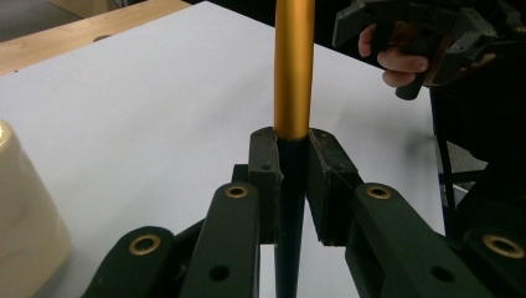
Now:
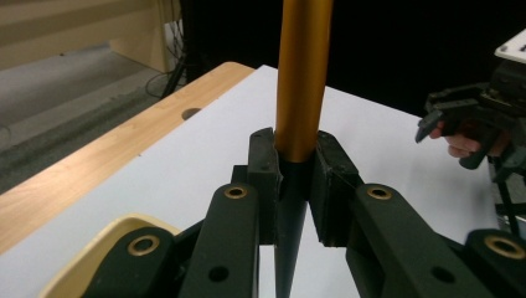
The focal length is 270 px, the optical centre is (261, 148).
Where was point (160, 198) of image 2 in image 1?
[35, 118]
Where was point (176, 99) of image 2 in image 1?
[91, 24]
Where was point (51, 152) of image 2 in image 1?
out of view
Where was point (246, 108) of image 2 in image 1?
[174, 38]
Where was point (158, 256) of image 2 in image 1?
on the gripper
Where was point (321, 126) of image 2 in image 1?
[261, 62]
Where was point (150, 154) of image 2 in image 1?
[33, 71]
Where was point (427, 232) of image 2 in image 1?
on the gripper
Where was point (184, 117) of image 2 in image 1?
[96, 43]
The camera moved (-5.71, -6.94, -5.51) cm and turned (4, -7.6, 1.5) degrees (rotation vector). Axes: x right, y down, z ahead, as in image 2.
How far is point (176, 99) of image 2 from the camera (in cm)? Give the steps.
In image 1: (91, 24)
Lens distortion: small
With the camera's turn undone = (91, 24) rotated by (-4, 7.6, -1.5) degrees = (139, 57)
Disparity in y = 57 - 99 = -42 px
Pixels from centre = 57 - 148 = -91 px
Depth = (focal length × move down - pixels from centre × move ahead) / disparity = (270 × (-6.94) - (-91) × (-5.51)) / (-42) = (-1873.8 - 501.41) / (-42) = -2375.21 / (-42) = 56.6 cm
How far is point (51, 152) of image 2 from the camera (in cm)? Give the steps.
In image 1: out of view, so can't triangulate
Estimated depth ≈ 129.8 cm
